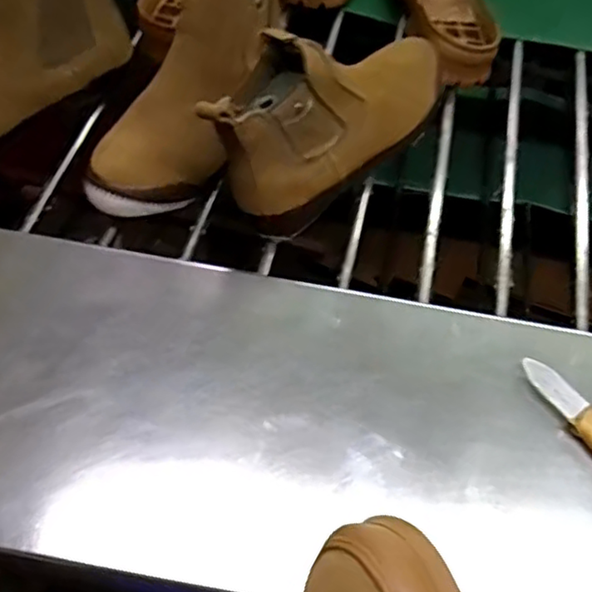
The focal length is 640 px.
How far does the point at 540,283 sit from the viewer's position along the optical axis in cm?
91.6

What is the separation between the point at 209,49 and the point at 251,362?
0.298m

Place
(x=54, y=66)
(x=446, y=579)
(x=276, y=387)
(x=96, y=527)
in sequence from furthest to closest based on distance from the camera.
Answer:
(x=54, y=66), (x=276, y=387), (x=96, y=527), (x=446, y=579)

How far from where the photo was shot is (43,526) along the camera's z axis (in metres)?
0.406

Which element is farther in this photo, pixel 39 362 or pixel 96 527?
pixel 39 362

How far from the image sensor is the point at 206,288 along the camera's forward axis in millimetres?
519

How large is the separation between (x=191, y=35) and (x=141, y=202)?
156 millimetres

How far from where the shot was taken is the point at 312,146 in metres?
0.550

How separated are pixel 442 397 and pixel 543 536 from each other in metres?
0.117

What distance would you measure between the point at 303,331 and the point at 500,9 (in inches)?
20.05

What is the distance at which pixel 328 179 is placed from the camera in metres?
0.565

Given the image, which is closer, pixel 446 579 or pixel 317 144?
pixel 446 579

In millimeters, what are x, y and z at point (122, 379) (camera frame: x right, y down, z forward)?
(-124, 61, 472)

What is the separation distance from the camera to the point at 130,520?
414 millimetres

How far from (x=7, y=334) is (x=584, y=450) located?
0.427 m

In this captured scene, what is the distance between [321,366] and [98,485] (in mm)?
173

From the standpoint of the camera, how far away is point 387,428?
1.483 ft

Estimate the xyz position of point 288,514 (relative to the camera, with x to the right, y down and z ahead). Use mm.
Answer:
(-5, 143, 417)

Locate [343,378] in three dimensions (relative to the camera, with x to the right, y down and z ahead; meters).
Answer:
(0.036, 0.061, 0.475)

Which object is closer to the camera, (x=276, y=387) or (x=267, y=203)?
(x=276, y=387)

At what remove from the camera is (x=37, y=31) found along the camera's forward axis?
593mm

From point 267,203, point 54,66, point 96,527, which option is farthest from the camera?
point 54,66

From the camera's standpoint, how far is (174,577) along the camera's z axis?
0.399 m
